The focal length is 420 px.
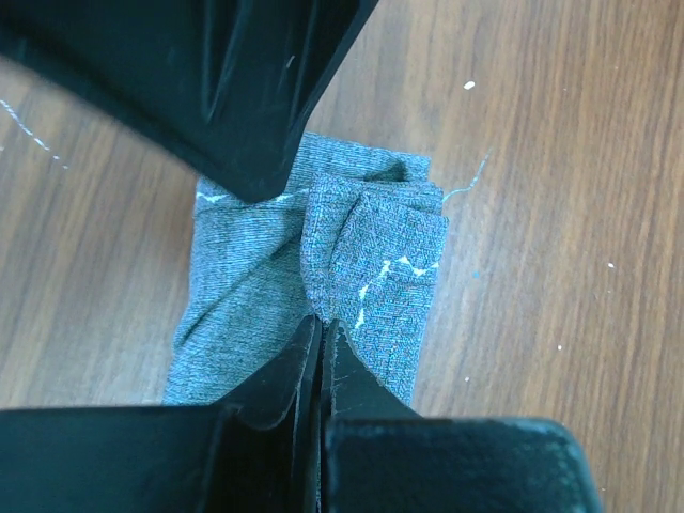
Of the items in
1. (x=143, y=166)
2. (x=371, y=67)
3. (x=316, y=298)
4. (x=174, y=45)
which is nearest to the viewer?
(x=174, y=45)

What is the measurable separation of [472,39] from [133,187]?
0.173 m

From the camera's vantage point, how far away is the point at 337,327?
0.131 meters

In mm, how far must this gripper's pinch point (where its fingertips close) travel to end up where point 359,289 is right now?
18

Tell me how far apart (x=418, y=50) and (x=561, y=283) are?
0.130 metres

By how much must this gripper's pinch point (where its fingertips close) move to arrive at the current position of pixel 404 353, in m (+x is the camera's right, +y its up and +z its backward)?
(0.030, -0.012, -0.017)

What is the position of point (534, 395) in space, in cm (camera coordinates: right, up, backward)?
(8.5, -6.2, -18.9)

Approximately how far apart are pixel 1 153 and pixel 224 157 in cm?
13.7

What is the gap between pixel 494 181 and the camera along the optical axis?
0.197 m

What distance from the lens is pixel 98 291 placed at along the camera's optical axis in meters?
0.165

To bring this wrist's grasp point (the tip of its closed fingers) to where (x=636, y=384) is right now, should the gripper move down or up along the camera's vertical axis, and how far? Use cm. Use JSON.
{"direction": "down", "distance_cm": 3.5}

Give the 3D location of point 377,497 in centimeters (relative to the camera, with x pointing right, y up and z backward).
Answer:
(0.2, -1.7, -3.0)

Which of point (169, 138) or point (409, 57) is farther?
point (409, 57)

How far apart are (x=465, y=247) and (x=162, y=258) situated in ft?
0.431

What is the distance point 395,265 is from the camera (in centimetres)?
15.3

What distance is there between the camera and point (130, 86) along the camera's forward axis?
64 mm

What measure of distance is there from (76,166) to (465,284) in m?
0.173

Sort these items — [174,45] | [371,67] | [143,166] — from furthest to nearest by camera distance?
1. [371,67]
2. [143,166]
3. [174,45]

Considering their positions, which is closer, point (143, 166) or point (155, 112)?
point (155, 112)

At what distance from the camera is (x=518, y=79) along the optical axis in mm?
205

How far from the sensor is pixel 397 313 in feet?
0.526

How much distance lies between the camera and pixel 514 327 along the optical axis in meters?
0.191

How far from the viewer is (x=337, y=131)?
0.614ft

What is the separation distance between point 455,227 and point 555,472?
16.7 centimetres

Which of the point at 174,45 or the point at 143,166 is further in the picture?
the point at 143,166

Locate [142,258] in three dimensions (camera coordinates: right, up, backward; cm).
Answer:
(-8.4, 0.1, -16.9)

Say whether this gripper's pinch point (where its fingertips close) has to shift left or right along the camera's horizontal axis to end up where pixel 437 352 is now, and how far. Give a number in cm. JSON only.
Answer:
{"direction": "right", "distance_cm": 4.7}
